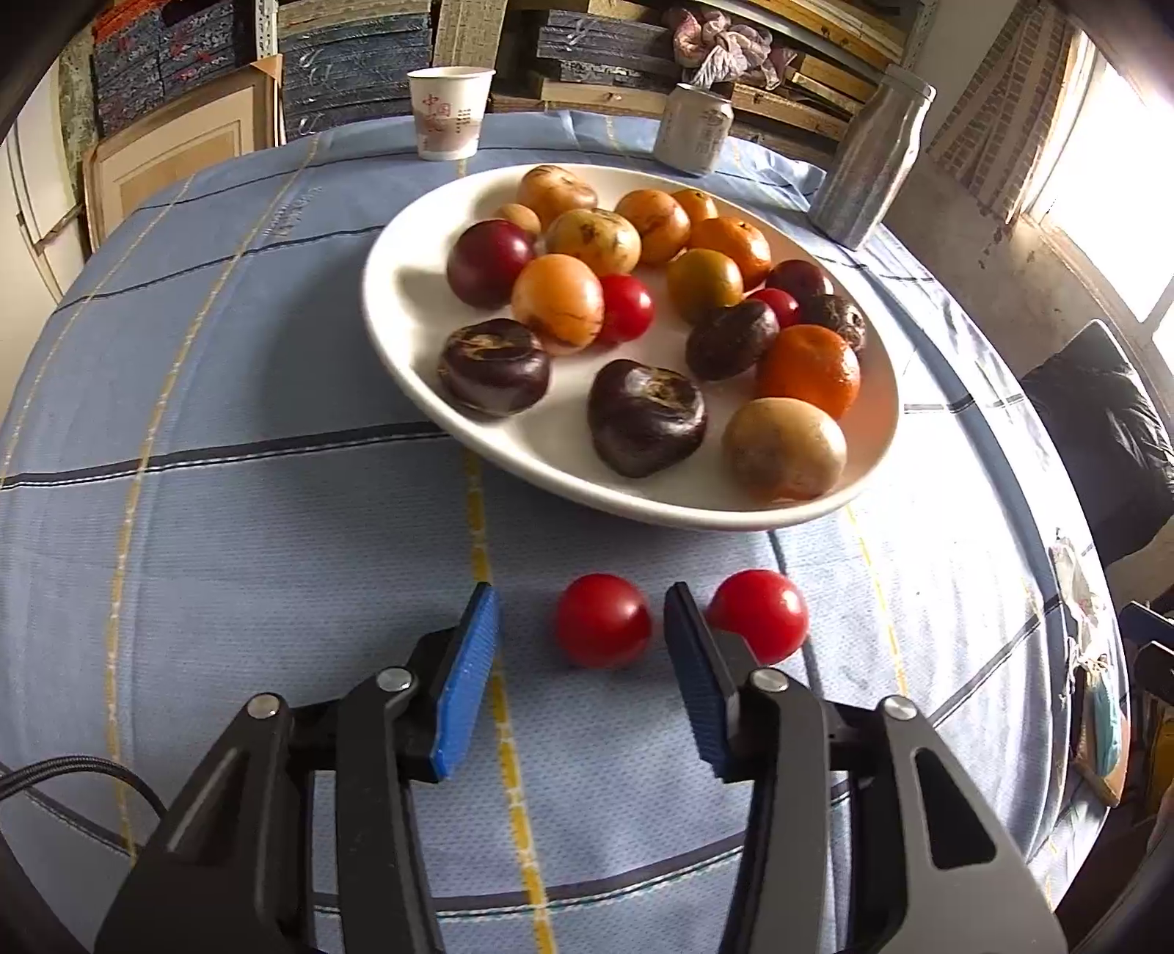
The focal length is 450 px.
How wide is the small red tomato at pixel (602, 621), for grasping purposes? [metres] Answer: About 0.03 m.
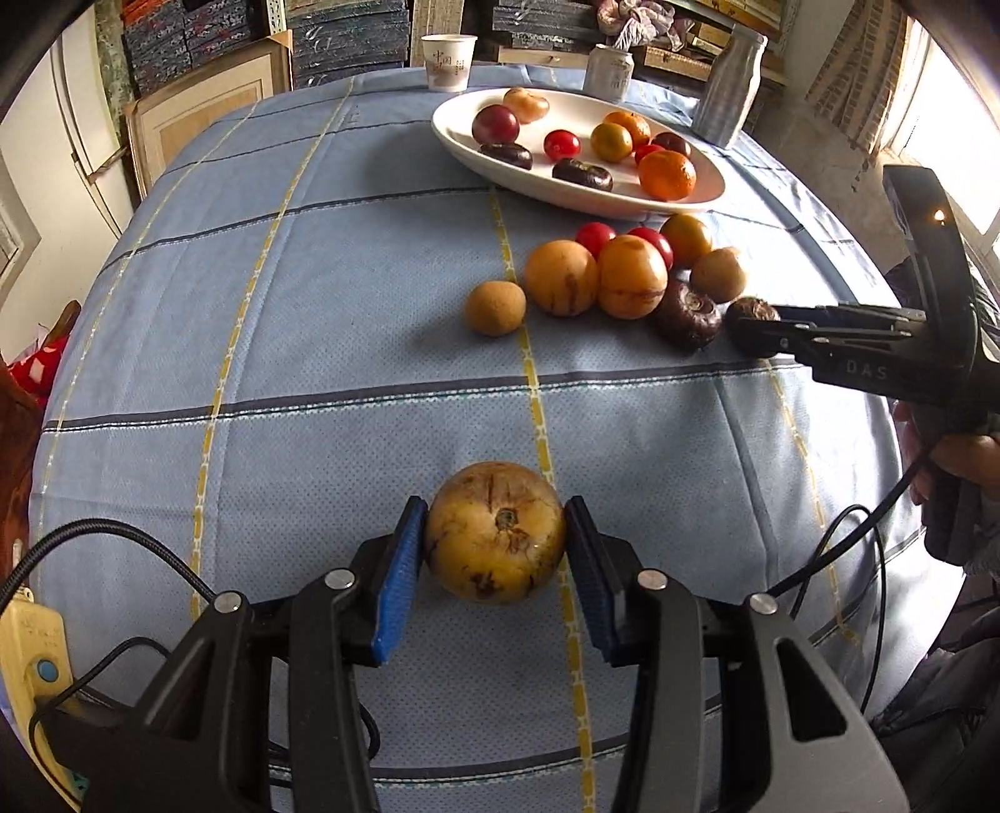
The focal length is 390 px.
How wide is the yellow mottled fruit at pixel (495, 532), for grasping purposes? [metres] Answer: About 0.04 m.
